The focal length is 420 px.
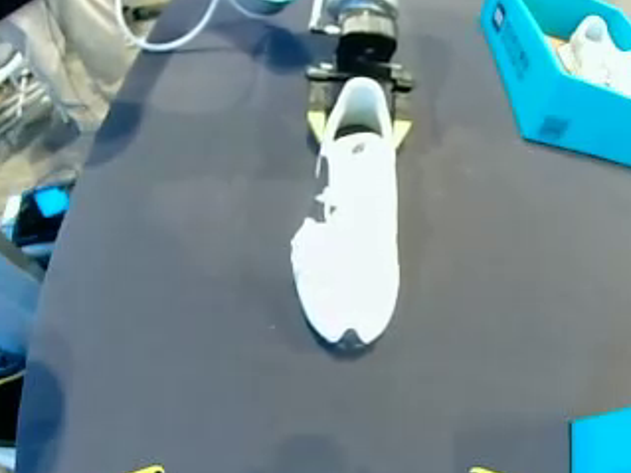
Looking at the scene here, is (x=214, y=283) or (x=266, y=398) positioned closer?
(x=266, y=398)

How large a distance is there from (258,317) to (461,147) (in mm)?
362

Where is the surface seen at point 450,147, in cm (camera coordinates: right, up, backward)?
(18.4, 13.0, -55.3)

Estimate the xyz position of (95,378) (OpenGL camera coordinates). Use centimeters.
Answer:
(-24.6, -14.7, -39.6)

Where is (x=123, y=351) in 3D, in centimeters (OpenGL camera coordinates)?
(-21.3, -11.9, -41.3)

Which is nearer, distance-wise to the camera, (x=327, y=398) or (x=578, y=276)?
(x=327, y=398)

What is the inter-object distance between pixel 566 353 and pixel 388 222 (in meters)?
0.264

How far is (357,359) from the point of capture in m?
0.410

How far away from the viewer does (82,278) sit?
0.458m

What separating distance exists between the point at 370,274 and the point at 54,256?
40.6cm

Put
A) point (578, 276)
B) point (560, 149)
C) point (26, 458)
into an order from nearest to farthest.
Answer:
point (26, 458) → point (578, 276) → point (560, 149)

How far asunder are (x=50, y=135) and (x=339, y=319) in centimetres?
192.1

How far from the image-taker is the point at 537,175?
537mm

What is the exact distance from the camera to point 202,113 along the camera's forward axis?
58.6 centimetres

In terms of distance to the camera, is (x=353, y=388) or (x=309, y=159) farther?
(x=309, y=159)

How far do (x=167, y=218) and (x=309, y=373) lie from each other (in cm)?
25.8

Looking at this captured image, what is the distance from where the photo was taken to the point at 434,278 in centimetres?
45.5

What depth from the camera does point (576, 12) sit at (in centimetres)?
66.7

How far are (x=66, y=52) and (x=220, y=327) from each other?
1.326 m

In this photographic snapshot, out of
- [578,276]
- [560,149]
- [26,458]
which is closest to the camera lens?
[26,458]

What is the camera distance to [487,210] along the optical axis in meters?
0.502

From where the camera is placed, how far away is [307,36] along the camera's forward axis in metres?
0.684

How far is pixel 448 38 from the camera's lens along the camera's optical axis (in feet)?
2.287
